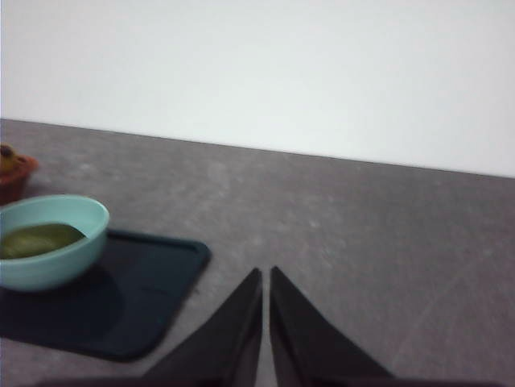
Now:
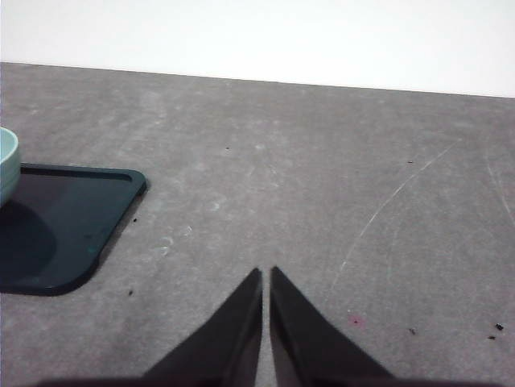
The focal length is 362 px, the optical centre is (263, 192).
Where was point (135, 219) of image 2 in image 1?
[198, 291]
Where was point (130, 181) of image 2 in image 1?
[195, 252]
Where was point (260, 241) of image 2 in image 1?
hidden
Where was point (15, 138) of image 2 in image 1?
[105, 210]
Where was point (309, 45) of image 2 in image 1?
[365, 126]
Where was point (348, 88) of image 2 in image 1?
[403, 166]
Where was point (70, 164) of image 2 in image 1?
[144, 230]
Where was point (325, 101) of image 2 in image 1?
[379, 179]
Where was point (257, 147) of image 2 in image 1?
[312, 224]
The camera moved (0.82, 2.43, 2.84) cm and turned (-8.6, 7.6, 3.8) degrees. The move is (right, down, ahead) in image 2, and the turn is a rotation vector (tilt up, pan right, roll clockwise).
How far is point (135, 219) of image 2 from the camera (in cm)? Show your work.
In image 1: (198, 291)
Lens distortion: small
Corrected for the turn = (198, 291) rotated by (8.6, -7.6, -3.8) degrees = (155, 242)
Parallax in y = 242 - 219 = 23 px
Pixels from centre = 242 - 192 = 50 px
Depth = (focal length * move down - pixels from centre * move ahead) / parallax = (362 * 2.43 - 50 * 2.84) / 23 = (879.66 - 142) / 23 = 737.66 / 23 = 32.1 cm
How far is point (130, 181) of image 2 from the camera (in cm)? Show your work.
In image 1: (195, 252)
Lens distortion: small
Corrected for the turn = (195, 252) rotated by (8.6, -7.6, -3.8) degrees = (148, 204)
Parallax in y = 204 - 181 = 23 px
Pixels from centre = 204 - 192 = 12 px
Depth = (focal length * move down - pixels from centre * move ahead) / parallax = (362 * 2.43 - 12 * 2.84) / 23 = (879.66 - 34.08) / 23 = 845.58 / 23 = 36.8 cm
